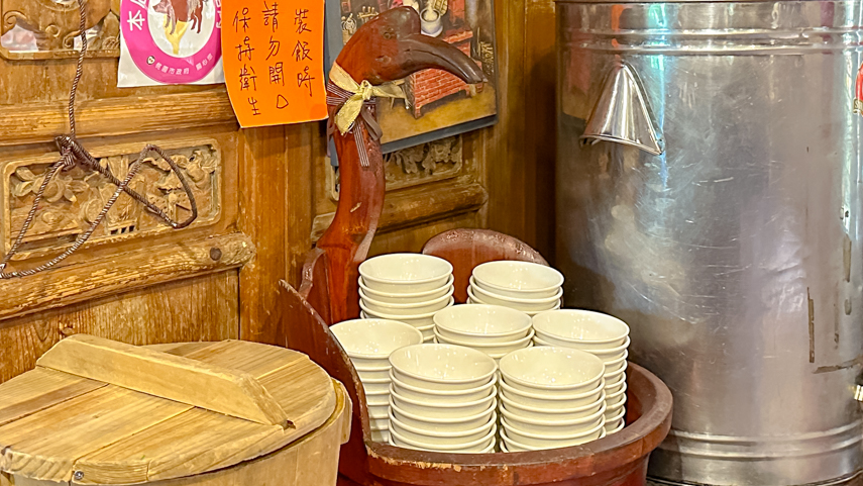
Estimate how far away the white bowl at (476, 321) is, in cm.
159.7
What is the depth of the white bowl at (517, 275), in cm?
172.0
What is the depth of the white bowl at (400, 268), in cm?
166.4
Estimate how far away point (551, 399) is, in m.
1.436
